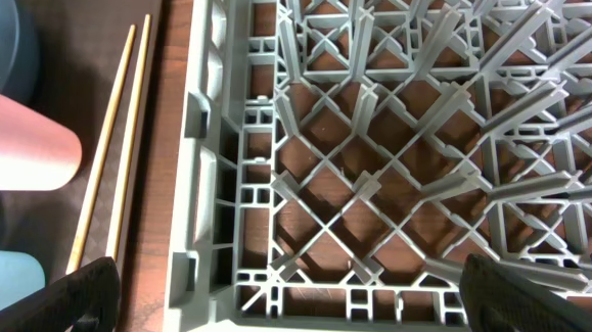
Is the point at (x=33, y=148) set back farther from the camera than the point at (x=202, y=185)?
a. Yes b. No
a
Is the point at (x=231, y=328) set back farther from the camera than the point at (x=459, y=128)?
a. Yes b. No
b
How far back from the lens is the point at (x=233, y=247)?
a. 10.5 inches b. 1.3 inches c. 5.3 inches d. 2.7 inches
a
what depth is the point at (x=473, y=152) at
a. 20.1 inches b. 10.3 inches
b
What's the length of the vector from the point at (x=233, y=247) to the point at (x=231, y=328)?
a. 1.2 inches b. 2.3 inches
b
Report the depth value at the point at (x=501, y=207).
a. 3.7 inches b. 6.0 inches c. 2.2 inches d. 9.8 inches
d
